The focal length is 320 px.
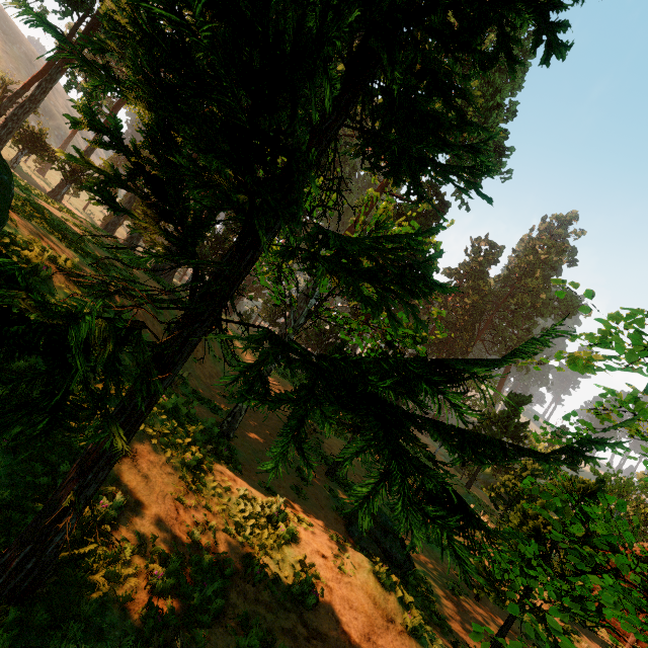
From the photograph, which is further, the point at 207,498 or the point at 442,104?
the point at 207,498

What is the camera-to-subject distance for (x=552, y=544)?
10055 millimetres

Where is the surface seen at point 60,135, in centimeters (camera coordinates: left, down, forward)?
(6268, -4488, 7700)

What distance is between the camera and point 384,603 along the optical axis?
768cm

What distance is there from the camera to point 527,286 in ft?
179

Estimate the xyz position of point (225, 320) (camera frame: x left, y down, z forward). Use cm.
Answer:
(136, -5, 445)

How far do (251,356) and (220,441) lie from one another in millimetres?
17408

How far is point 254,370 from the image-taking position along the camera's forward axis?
117 inches

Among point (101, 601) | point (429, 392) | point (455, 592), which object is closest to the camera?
point (429, 392)

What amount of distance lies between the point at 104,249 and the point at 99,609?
51.6 ft

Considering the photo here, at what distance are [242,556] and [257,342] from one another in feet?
19.1

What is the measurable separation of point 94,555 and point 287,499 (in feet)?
20.9

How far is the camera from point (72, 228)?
1474 cm

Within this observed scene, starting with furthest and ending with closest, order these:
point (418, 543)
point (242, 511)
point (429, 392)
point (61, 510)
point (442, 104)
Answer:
point (242, 511) > point (442, 104) > point (61, 510) > point (429, 392) > point (418, 543)

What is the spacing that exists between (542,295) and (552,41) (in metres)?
60.2

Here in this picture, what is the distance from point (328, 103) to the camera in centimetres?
179

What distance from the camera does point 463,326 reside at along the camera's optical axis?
53875 mm

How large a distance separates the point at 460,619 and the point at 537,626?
11.0 metres

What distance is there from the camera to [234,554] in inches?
275

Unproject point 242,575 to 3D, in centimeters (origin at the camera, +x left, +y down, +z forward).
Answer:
(167, 516, 664)

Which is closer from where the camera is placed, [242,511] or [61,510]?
[61,510]

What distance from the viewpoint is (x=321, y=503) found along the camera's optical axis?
12.5 m

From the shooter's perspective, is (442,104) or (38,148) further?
(38,148)
